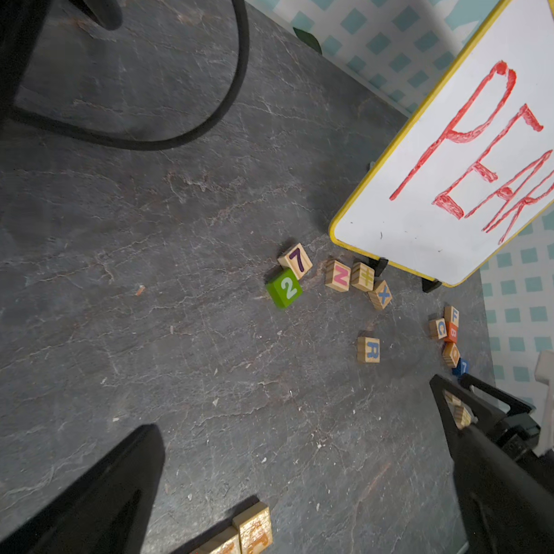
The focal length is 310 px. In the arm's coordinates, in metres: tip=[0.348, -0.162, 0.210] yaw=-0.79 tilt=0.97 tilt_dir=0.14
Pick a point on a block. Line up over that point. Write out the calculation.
Block: at (253, 522)
Going straight down, the gripper lands at: (138, 391)
Offset right in the picture ≈ 0.100 m
Offset up in the picture ≈ -0.106 m
Picture right, in the arm's axes = (cos(yaw), sin(yaw)) = (cos(-0.79), sin(-0.79)) = (0.704, -0.710)
Picture up, in the arm's axes = (-sin(yaw), cos(yaw)) = (0.710, 0.704)
Move = offset right × picture right + offset up × picture up = 0.100 × (0.704, -0.710) + (-0.106) × (0.710, 0.704) = (-0.005, -0.146) m
Goal = tip + move = (0.348, -0.162) + (-0.005, -0.146) = (0.343, -0.308) m
Length of the move = √((-0.005)² + (-0.146)²) = 0.146 m
Lined up before moving (within 0.02 m)? 0.146 ≥ 0.02, so no
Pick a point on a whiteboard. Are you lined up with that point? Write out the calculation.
Whiteboard: at (496, 143)
Going straight down, the gripper lands at: (138, 391)
Offset right in the picture ≈ 0.302 m
Offset up in the picture ≈ 0.243 m
Picture right, in the arm's axes = (cos(yaw), sin(yaw)) = (cos(-0.79), sin(-0.79)) = (0.704, -0.710)
Picture up, in the arm's axes = (-sin(yaw), cos(yaw)) = (0.710, 0.704)
Move = offset right × picture right + offset up × picture up = 0.302 × (0.704, -0.710) + 0.243 × (0.710, 0.704) = (0.385, -0.043) m
Goal = tip + move = (0.348, -0.162) + (0.385, -0.043) = (0.733, -0.205) m
Length of the move = √(0.385² + (-0.043)²) = 0.387 m
Lined up (within 0.02 m)? 0.387 ≥ 0.02, so no
